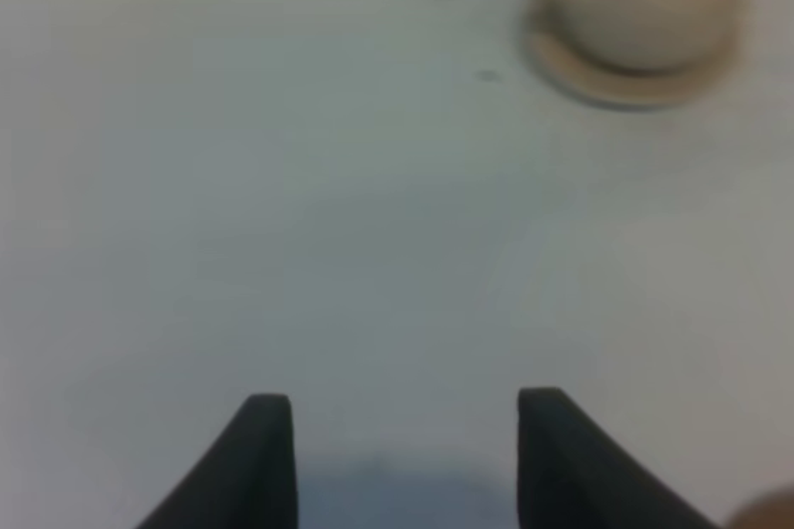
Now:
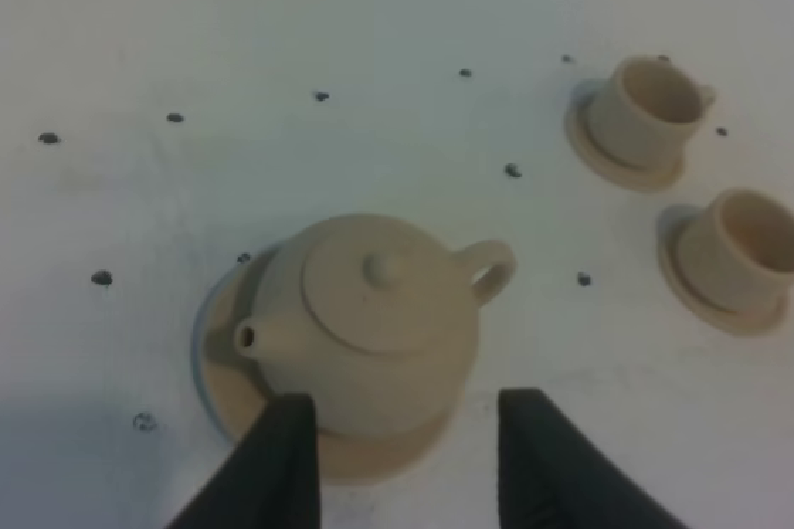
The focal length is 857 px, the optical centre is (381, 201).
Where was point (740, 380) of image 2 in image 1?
out of view
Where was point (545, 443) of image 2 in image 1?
on the gripper
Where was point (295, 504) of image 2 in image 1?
on the gripper
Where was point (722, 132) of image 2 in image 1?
out of view
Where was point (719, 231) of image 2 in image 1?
out of view
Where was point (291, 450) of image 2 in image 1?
on the gripper
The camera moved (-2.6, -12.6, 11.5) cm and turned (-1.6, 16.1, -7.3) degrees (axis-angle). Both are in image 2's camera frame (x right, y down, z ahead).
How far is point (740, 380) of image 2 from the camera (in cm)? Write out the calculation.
Match in image 1: out of view, so can't triangulate
Depth ≈ 40.3 cm
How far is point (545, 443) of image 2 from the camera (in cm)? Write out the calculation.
Match in image 1: it moves with the camera, so can't triangulate
Depth ≈ 10.0 cm
